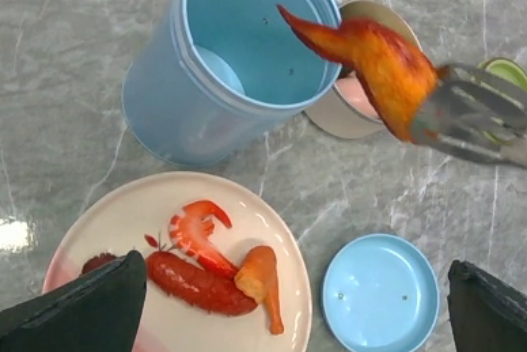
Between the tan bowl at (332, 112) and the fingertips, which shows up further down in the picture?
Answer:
The fingertips.
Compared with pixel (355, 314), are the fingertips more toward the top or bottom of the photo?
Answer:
Top.
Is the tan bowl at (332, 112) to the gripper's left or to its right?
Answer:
Right.
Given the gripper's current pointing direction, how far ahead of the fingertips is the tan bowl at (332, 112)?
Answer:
Roughly 28.2 cm.
